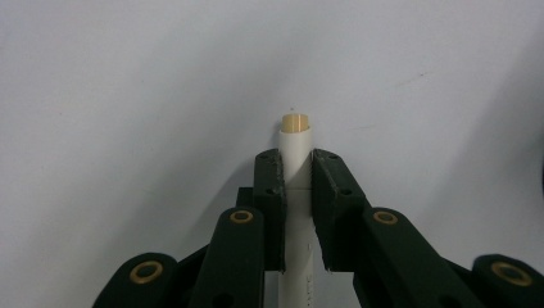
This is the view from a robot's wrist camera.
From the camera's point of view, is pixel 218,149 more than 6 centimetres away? yes
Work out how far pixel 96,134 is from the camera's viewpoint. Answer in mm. Maybe 116 millimetres.
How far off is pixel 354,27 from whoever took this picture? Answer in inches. Around 4.9 inches.
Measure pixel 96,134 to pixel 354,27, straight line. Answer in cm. Roughly 12.1 centimetres.
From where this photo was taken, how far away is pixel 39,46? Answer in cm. About 12.2 centimetres from the camera.
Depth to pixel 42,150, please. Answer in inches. Maybe 4.5 inches.
